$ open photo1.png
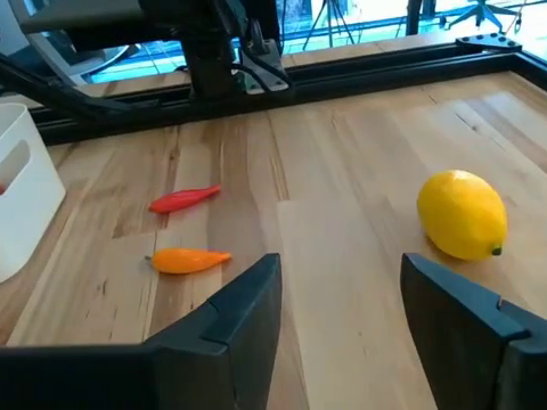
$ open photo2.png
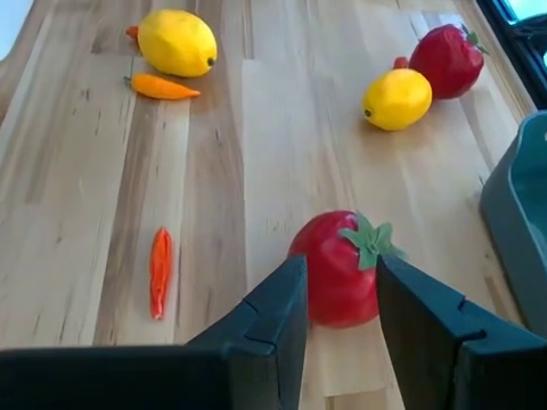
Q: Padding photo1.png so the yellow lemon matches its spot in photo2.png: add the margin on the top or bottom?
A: bottom
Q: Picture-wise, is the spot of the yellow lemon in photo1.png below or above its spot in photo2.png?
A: below
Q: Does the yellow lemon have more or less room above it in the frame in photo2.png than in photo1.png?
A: less
